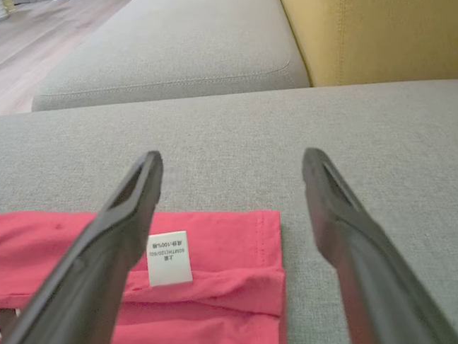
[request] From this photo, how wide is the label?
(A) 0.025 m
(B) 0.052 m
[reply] A
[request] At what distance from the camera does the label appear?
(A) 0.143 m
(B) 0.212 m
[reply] B
